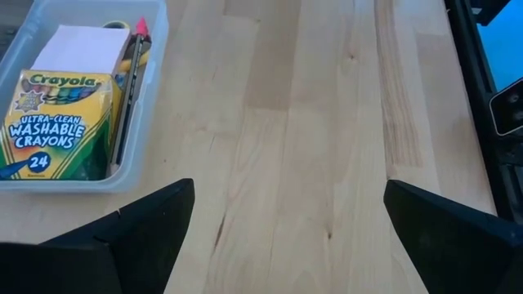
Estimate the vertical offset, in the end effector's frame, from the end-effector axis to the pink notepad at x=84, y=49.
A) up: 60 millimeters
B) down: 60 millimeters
A
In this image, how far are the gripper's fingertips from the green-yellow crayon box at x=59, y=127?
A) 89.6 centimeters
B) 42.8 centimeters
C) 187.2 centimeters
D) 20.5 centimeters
D
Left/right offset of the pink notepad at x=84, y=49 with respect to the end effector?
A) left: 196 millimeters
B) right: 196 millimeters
A
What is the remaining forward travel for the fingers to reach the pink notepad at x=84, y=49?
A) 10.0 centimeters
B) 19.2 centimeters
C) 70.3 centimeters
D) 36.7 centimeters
B
